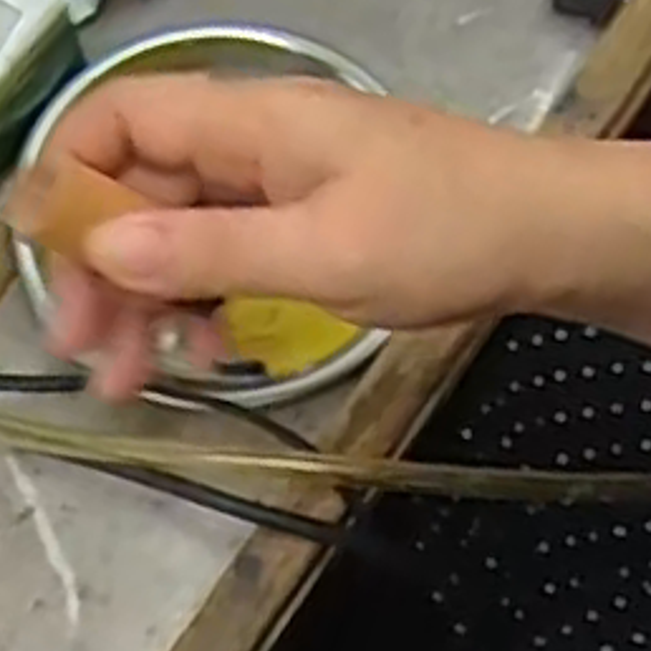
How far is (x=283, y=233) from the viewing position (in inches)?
12.51

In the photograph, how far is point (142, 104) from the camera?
0.333 meters

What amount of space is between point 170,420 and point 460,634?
0.236 meters

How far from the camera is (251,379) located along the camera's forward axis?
44.2cm

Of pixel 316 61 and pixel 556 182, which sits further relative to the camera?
pixel 316 61

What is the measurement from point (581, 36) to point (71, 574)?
0.250 meters

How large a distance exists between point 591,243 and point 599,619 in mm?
222

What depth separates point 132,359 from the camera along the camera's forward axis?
35.8 centimetres

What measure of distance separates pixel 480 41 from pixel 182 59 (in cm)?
10.5

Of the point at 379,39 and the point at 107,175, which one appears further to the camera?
the point at 379,39

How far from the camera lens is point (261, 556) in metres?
0.401

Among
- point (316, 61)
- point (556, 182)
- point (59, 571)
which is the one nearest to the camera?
point (556, 182)

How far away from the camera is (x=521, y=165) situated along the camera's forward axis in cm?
33.6

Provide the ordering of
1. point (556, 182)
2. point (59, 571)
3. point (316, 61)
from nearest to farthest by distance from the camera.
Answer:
point (556, 182) → point (59, 571) → point (316, 61)

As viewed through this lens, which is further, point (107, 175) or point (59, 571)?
point (59, 571)

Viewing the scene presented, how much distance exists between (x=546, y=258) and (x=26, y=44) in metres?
0.187

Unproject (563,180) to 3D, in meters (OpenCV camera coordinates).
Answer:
(0.055, -0.034, 0.336)

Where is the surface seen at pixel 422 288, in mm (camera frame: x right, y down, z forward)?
(21, -8, 322)

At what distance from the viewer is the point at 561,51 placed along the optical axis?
0.499 meters

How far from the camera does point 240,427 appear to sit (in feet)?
1.329

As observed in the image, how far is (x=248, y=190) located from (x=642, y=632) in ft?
0.819

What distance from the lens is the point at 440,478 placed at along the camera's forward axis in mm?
401

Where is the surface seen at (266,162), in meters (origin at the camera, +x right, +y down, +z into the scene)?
(-0.014, -0.037, 0.327)
